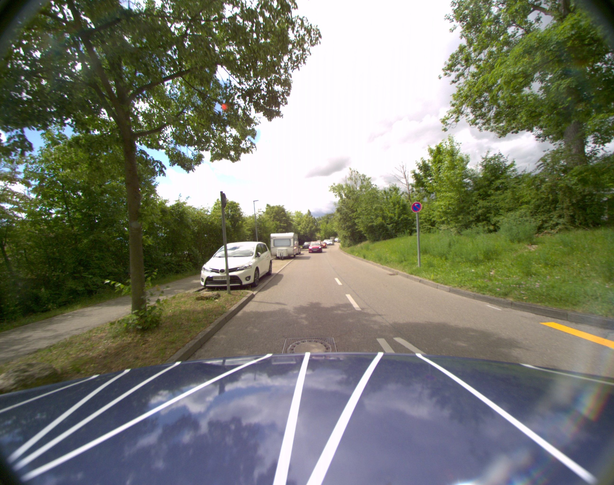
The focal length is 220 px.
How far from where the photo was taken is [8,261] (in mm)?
5081

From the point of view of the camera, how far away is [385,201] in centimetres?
2431

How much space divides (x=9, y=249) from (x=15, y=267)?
507 millimetres

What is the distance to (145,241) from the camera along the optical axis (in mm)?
10168

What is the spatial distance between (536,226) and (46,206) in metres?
17.6

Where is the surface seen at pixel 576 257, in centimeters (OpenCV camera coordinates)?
(809, 37, 649)

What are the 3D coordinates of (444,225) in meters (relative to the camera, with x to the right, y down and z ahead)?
(10.66, -1.54, 16.87)

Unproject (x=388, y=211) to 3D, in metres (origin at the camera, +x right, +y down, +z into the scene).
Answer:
(8.24, -3.48, 22.22)

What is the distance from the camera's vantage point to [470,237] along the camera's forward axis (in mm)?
11659

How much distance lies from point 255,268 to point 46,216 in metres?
6.60

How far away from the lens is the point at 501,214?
449 inches

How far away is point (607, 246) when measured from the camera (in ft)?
21.8

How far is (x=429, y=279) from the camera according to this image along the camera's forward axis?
763cm

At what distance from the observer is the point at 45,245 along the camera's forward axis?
5937 mm

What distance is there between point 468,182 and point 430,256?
22.1ft

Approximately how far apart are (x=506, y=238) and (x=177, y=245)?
50.1 feet

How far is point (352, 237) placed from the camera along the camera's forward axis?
3202 cm

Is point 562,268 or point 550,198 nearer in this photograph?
point 562,268

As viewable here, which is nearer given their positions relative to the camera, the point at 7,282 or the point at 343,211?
the point at 7,282

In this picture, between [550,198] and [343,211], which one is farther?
[343,211]

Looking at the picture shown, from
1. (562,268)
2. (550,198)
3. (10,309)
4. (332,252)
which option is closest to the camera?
(10,309)

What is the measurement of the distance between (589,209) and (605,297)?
735 cm

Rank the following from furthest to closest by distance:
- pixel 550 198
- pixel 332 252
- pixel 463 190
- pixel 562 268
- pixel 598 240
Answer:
pixel 332 252, pixel 463 190, pixel 550 198, pixel 598 240, pixel 562 268
